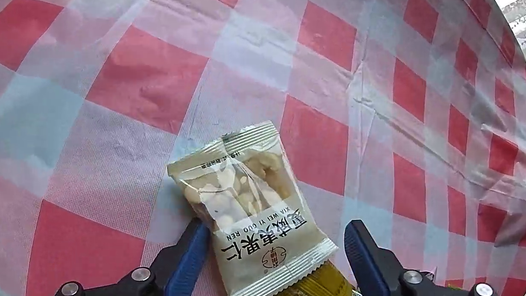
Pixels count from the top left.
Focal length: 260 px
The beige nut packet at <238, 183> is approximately 0.046 m in width.
